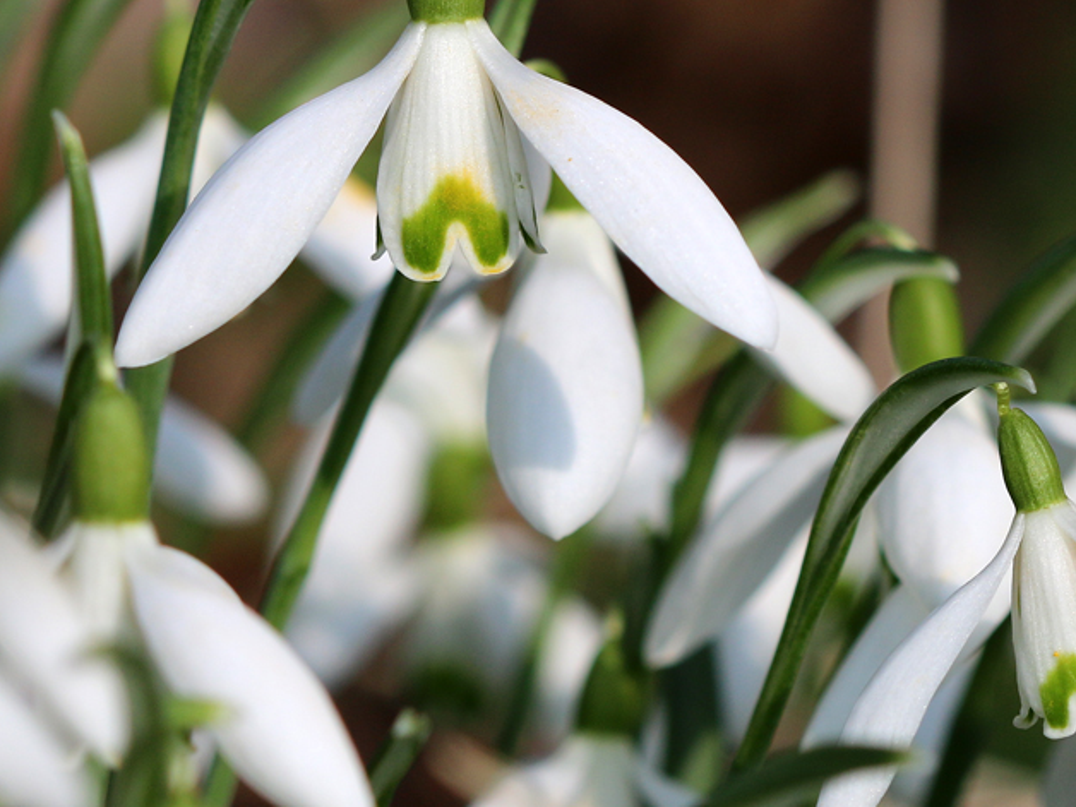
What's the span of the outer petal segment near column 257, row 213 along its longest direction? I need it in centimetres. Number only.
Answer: 2.0
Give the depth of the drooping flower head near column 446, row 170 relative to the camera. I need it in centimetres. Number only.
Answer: 10.6
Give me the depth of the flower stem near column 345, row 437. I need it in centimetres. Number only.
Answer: 11.7
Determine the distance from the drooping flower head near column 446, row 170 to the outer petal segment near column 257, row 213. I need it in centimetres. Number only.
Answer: 1.1
